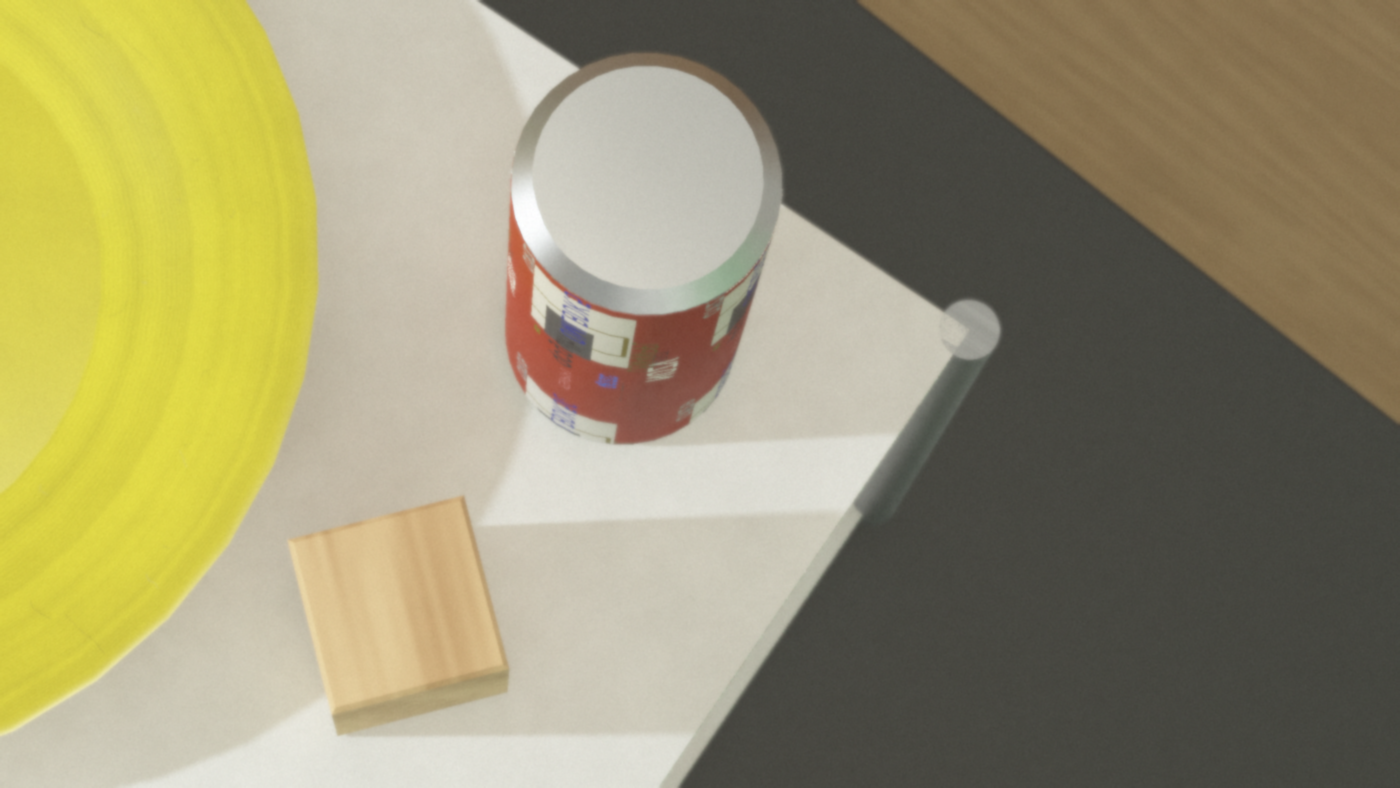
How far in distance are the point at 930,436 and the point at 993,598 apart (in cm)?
13.1

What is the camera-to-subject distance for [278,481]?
2.748 ft

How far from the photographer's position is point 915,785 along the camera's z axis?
1046 millimetres

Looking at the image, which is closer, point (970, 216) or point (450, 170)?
point (450, 170)

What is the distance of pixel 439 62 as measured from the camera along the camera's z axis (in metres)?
0.861

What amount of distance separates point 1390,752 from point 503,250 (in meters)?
0.344

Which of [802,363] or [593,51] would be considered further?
[593,51]

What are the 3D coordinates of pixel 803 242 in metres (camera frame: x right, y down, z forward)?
(0.024, -0.035, 0.857)

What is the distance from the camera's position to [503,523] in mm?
839

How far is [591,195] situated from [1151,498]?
1.272 feet

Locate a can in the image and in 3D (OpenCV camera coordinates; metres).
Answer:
[636, 244], at (-0.012, -0.029, 0.716)

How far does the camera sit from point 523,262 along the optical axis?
736 millimetres

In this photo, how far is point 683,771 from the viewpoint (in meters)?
1.032

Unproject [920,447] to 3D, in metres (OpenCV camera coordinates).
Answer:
(0.057, 0.014, 0.952)

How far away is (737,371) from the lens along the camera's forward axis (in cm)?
85.0

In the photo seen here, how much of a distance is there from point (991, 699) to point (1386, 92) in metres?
1.042

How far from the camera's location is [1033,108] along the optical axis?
6.582 feet

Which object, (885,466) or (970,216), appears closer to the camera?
(885,466)
